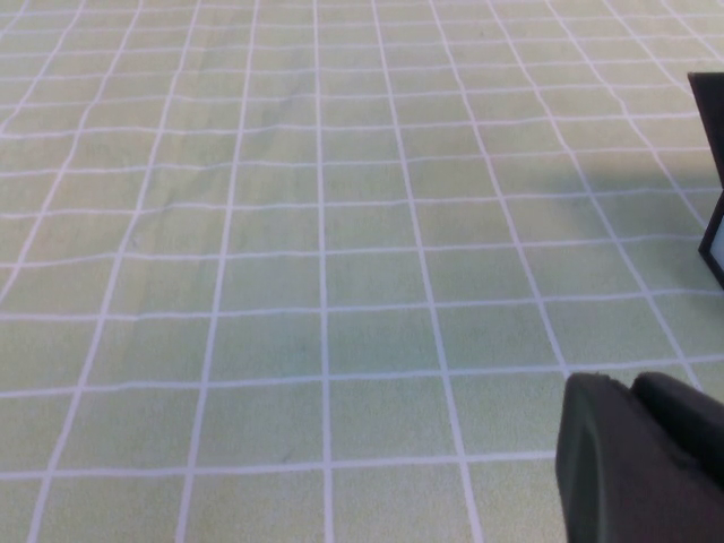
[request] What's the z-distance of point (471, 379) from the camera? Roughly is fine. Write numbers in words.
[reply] twenty-nine centimetres
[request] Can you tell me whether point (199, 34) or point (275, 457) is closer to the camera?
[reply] point (275, 457)
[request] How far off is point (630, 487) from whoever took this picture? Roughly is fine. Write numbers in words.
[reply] seven centimetres
